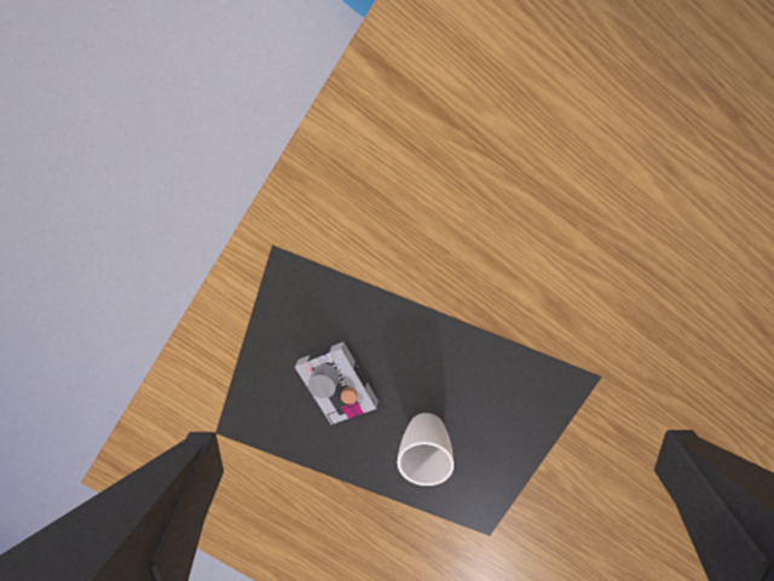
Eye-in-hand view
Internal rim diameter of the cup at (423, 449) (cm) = 4.2 centimetres
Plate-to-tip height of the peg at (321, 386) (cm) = 1.7 centimetres
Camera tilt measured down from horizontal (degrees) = 66°
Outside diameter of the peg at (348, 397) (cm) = 1.4 centimetres
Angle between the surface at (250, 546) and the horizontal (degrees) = 0°
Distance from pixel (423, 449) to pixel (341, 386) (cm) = 9.7 centimetres
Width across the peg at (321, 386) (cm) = 2.3 centimetres
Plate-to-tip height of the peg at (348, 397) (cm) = 0.6 centimetres
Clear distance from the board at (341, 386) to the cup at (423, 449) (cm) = 3.2 centimetres
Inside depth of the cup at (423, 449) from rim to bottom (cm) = 4.1 centimetres
